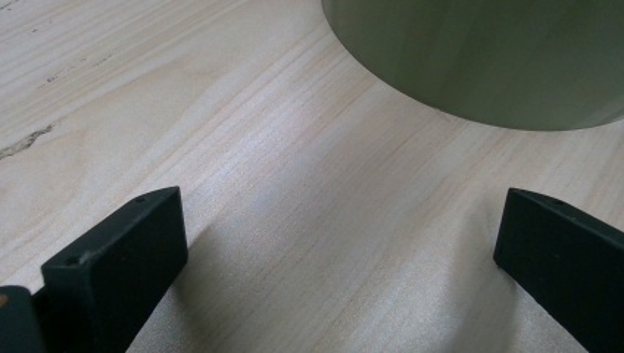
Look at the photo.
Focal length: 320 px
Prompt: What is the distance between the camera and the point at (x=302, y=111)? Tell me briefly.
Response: In this image, the depth of the point at (x=302, y=111) is roughly 12.2 centimeters.

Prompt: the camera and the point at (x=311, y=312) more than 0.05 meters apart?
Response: Yes

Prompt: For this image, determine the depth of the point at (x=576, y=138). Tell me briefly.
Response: The camera is separated from the point at (x=576, y=138) by 11.6 centimeters.

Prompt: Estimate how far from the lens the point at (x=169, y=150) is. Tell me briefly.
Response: Seen from the camera, the point at (x=169, y=150) lies at a depth of 11.4 centimeters.

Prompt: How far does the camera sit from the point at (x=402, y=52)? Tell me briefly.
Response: The point at (x=402, y=52) sits 11.0 centimeters from the camera.

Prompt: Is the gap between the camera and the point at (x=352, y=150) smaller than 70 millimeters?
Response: No

